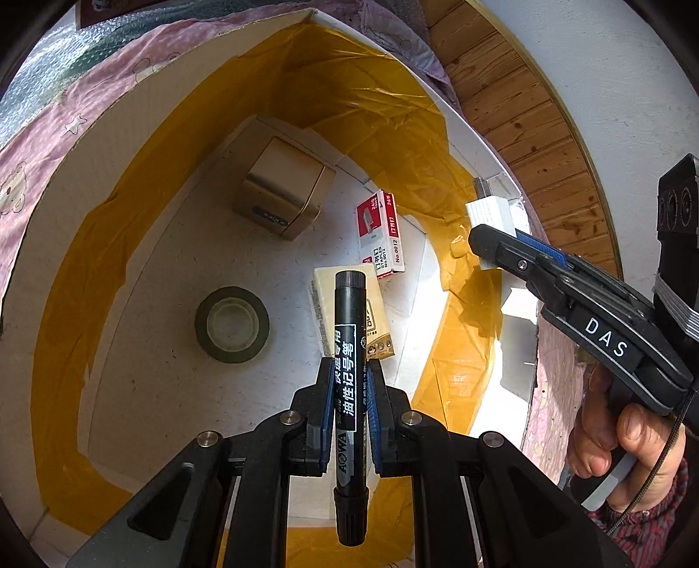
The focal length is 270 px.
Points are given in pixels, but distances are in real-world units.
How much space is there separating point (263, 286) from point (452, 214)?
188 millimetres

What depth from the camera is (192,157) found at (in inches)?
5.12

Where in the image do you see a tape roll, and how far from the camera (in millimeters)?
(231, 325), 160 millimeters

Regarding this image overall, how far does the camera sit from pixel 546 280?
0.379 ft

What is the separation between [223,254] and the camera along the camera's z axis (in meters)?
0.17

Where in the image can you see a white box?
[144, 91]

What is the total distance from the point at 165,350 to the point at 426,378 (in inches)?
7.66

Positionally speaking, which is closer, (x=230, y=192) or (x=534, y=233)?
(x=230, y=192)

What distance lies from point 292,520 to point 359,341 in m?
0.17

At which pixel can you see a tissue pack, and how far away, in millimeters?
(323,301), 180 millimeters

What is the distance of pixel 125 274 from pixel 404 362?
0.23m

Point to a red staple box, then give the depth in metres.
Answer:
(380, 236), 0.211 metres

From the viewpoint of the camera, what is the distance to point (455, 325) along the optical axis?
0.21m

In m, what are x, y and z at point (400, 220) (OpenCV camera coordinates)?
(0.053, -0.079, 0.269)

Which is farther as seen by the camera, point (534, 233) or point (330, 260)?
point (534, 233)

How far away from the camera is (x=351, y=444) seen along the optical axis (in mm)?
97

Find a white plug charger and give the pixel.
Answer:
[489, 209]

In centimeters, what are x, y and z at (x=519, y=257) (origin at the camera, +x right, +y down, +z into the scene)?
(9.5, -2.2, 12.8)

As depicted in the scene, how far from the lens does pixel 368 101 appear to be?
16.1cm

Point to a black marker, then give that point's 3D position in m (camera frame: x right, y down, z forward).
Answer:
(349,349), at (0.000, 0.021, 0.105)

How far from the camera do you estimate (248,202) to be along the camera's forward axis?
0.16 metres

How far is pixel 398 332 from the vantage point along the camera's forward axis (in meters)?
0.24

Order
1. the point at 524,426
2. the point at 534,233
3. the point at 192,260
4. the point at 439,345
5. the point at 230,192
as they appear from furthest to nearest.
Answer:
1. the point at 534,233
2. the point at 439,345
3. the point at 230,192
4. the point at 192,260
5. the point at 524,426
